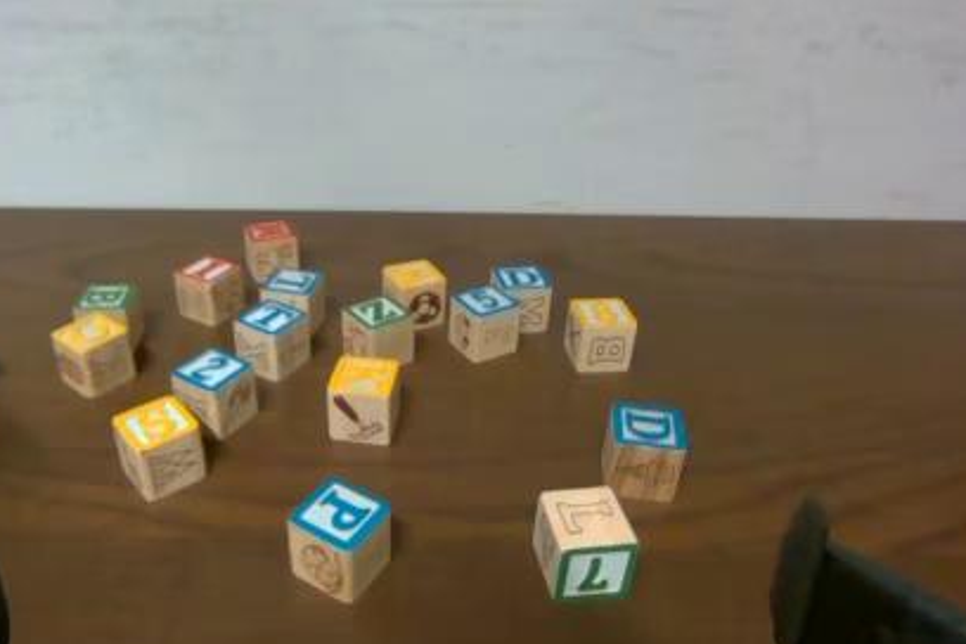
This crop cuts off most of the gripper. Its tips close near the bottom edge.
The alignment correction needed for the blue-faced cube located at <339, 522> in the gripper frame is 1.7 cm to the left and 11.0 cm down.
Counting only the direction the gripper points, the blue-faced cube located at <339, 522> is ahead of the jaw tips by 16.2 cm.
